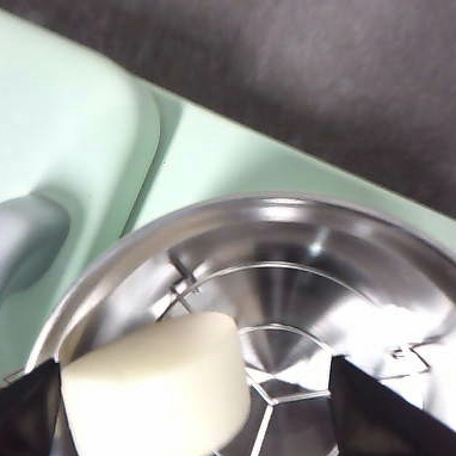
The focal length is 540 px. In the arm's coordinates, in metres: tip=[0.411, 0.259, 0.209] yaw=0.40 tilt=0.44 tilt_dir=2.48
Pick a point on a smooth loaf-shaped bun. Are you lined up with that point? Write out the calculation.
Smooth loaf-shaped bun: at (160, 398)
Going straight down, the gripper lands at: (226, 344)
Offset right in the image ≈ -0.016 m
Offset up in the image ≈ -0.013 m
Image right, in the arm's axes = (cos(yaw), sin(yaw)) = (cos(0.40), sin(0.40)) = (0.921, 0.389)
Image up, in the arm's axes = (-sin(yaw), cos(yaw)) = (-0.389, 0.921)
Move = offset right * image right + offset up * image up = -0.016 * (0.921, 0.389) + (-0.013) * (-0.389, 0.921) = (-0.010, -0.018) m
Goal = tip + move = (0.411, 0.259) + (-0.010, -0.018) = (0.401, 0.241) m
Distance to move = sqrt((-0.010)^2 + (-0.018)^2) = 0.021 m
Lined up (within 0.02 m)? 0.021 >= 0.02, so no
